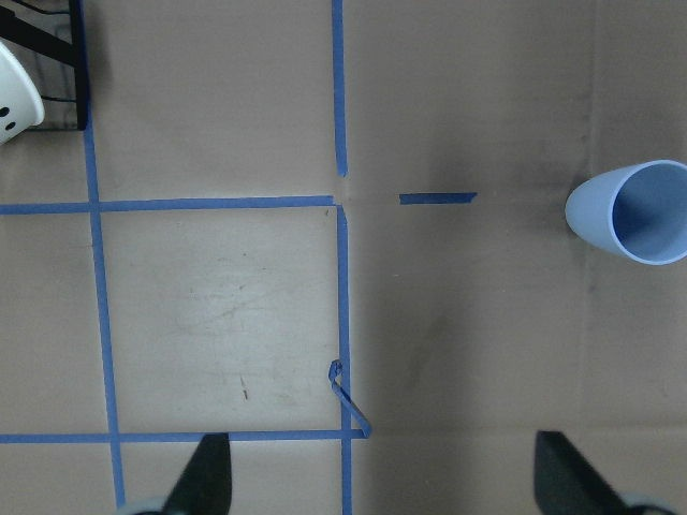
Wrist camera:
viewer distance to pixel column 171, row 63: 46 cm.
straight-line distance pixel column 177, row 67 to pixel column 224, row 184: 11 cm.
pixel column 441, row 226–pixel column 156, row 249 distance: 28 cm.
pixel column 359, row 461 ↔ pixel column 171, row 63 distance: 43 cm.
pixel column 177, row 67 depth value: 46 cm.
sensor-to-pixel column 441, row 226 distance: 48 cm.
